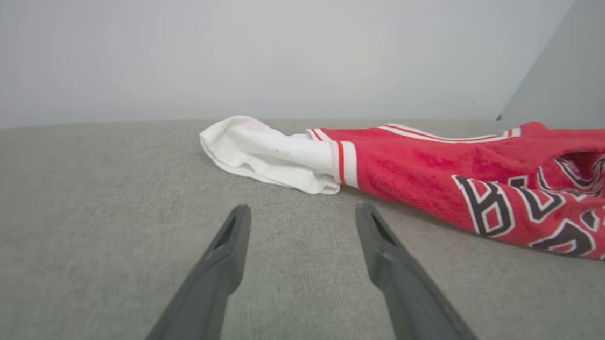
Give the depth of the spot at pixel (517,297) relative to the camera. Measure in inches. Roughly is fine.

7

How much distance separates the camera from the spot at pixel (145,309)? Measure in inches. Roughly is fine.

6

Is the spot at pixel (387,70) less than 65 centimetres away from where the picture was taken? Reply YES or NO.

YES

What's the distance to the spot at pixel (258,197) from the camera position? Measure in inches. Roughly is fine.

9

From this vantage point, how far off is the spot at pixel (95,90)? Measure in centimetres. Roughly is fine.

40

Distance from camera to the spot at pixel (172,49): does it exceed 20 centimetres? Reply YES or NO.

YES

